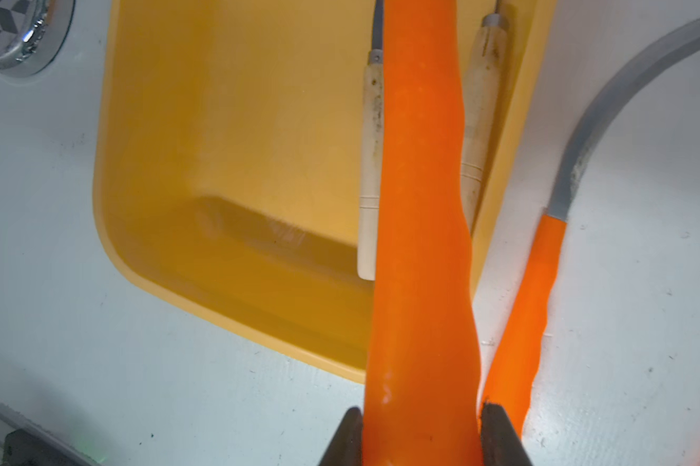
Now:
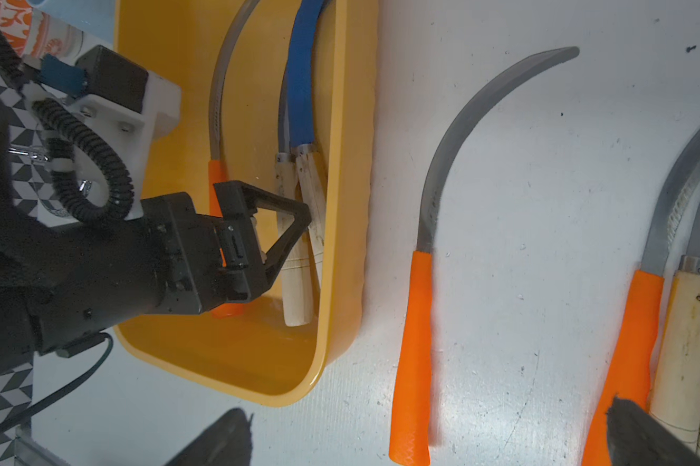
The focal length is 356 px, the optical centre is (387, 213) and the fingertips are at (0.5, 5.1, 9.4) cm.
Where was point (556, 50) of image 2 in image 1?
out of view
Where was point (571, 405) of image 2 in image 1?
[699, 416]
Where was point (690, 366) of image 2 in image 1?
out of view
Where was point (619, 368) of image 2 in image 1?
out of view
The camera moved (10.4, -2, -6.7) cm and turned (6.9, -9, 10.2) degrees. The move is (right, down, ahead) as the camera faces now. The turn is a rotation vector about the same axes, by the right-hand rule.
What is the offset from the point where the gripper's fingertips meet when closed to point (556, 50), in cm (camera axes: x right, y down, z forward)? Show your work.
Same point in image 1: out of view, so can't triangulate
Estimated depth ≈ 22.4 cm
Right of the camera ≈ 10.7 cm
Down from the camera ≈ -9.6 cm
From the fingertips = (right, down, depth) − fingertips = (10.7, -9.6, 22.4) − (0.5, 5.1, 9.4) = (10.2, -14.7, 13.0) cm
Between the fingers? no
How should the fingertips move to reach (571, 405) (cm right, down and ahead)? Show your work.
Same point in image 1: (699, 416)
Lens distortion: small
With the camera's turn undone = (699, 416) rotated by (-6.9, 9, -10.2) degrees = (896, 442)
Shift in x = 896 − 571 = 325 px
Pixels from centre = 896 − 387 = 509 px
Depth = (focal length × move right − pixels from centre × move ahead) ÷ shift = (356 × 10.4 − 509 × (-6.7)) ÷ 325 = (3702.4 − (-3410.3)) ÷ 325 = 7112.7 ÷ 325 = 21.9 cm
Right of the camera ≈ 11.3 cm
Down from the camera ≈ 11.0 cm
From the fingertips = (right, down, depth) − fingertips = (11.3, 11.0, 21.9) − (0.5, 5.1, 9.4) = (10.8, 5.9, 12.5) cm
Between the fingers? no
